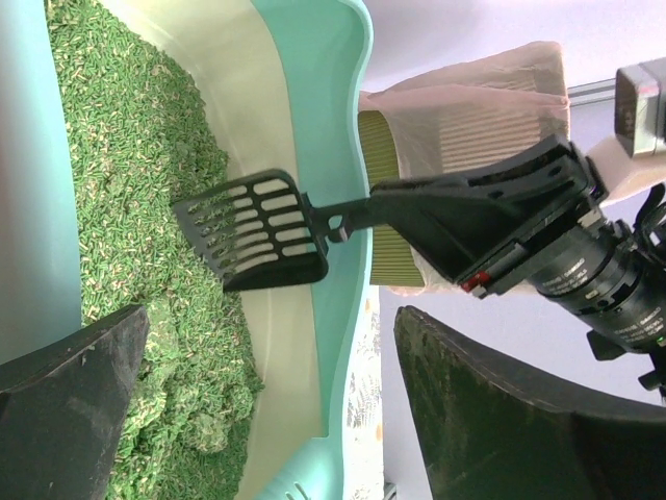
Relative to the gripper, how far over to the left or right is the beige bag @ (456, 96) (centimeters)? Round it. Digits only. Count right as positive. 17
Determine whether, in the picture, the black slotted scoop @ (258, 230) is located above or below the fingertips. above
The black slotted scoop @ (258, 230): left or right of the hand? left
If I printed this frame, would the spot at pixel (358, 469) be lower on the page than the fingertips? yes
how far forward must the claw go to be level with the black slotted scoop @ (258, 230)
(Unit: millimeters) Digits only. 169
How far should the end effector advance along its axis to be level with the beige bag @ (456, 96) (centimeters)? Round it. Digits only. 30
